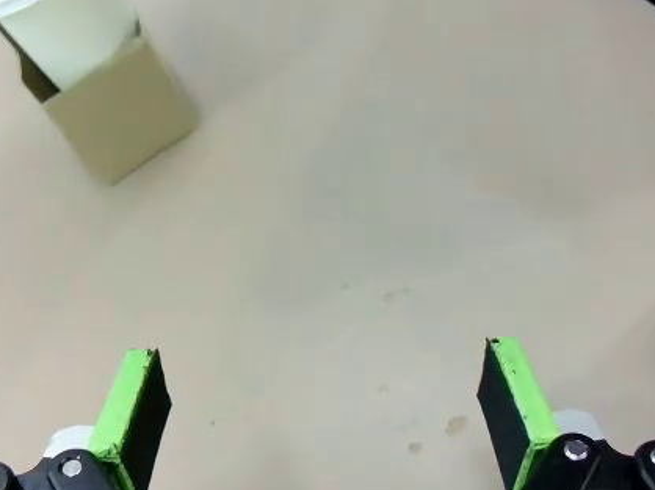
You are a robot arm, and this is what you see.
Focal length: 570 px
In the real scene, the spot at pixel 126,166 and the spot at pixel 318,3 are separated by 8.2 inches, point to point.
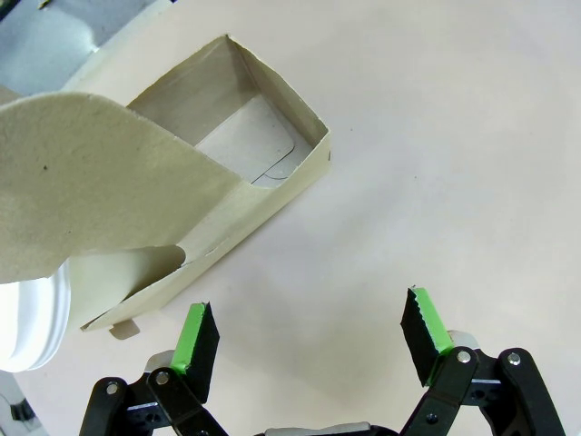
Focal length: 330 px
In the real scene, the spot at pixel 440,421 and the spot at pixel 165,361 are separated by 3.4 inches, point to point.
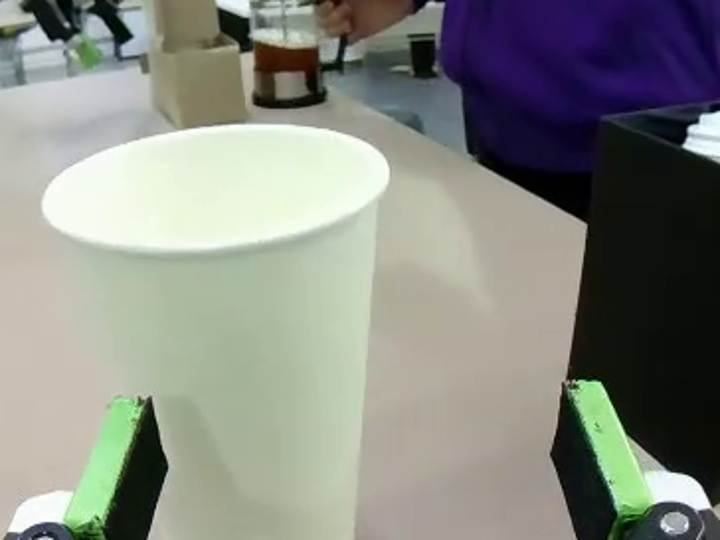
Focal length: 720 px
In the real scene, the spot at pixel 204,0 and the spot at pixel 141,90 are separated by 8.9 inches, point to point.
